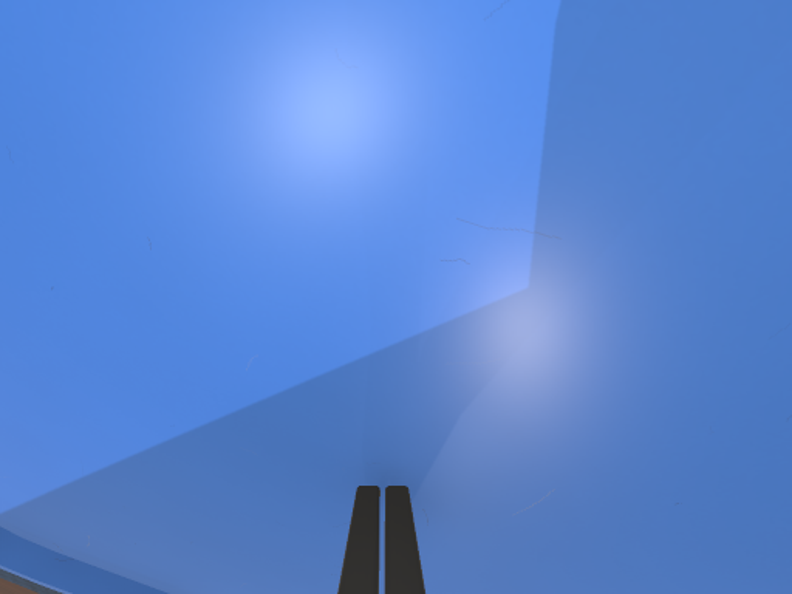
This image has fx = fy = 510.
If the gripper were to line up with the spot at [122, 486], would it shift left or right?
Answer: From what I can see, left.
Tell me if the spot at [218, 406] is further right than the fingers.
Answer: Nope
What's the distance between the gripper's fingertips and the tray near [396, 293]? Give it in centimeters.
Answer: I estimate 4.9 cm.
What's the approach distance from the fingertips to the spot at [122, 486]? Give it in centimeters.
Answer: Approximately 2.5 cm.
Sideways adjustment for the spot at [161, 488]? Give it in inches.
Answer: 2.1 in to the left to line up with the spot at [161, 488].
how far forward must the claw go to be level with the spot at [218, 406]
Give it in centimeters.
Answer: It's 0.9 cm.
